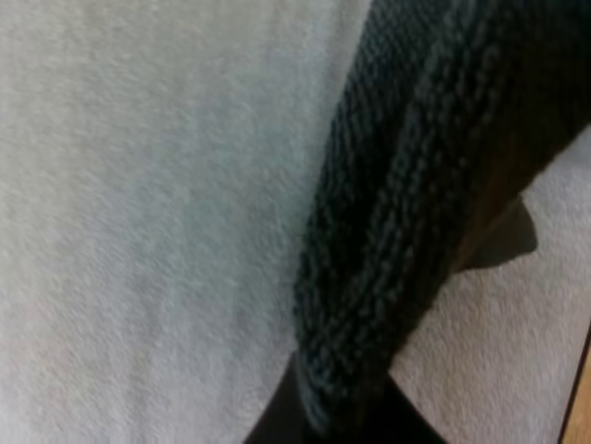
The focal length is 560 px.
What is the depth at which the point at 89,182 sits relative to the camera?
39.8 cm

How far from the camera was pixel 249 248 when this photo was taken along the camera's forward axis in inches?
14.66

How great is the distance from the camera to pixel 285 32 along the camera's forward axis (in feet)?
1.090

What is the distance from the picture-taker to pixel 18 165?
0.413 metres

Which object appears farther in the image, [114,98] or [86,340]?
[86,340]

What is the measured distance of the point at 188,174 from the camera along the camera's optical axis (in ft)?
1.224

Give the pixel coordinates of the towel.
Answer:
(407, 203)

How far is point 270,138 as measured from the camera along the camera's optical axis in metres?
0.350

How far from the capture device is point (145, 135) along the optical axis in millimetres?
376

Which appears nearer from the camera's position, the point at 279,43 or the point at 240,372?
the point at 279,43

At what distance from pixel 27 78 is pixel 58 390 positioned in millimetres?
242

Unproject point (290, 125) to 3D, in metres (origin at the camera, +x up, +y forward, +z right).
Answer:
(0.065, 0.344, -0.010)

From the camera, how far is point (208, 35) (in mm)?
347

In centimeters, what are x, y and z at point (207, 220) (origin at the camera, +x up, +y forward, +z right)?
(0.8, 37.7, -6.7)

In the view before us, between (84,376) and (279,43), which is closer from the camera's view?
(279,43)

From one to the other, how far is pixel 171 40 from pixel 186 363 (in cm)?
22.2

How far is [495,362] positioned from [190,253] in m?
0.209

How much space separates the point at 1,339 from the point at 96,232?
141 mm
